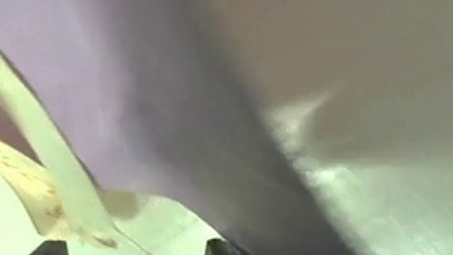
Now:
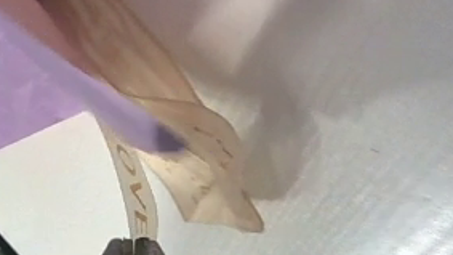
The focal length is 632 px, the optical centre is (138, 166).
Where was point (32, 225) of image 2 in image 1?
out of view
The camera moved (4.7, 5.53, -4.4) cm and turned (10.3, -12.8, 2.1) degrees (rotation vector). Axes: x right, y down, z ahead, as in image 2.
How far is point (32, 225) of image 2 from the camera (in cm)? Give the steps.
Same point in image 1: out of view, so can't triangulate
Estimated depth ≈ 37.8 cm
